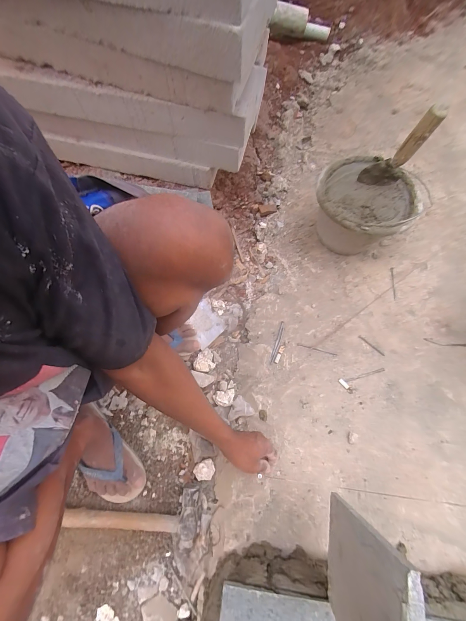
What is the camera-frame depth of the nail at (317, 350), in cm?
66.1
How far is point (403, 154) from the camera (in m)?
0.552
